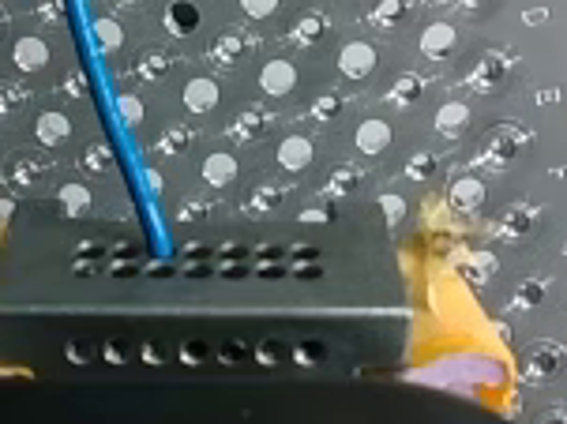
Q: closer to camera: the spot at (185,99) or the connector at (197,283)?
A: The connector at (197,283).
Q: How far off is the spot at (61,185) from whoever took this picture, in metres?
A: Roughly 0.306 m.
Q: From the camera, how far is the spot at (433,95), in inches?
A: Roughly 12.0 in.
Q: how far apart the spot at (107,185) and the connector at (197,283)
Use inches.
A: Roughly 7.7 in.
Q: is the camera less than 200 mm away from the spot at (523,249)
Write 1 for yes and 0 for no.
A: 0
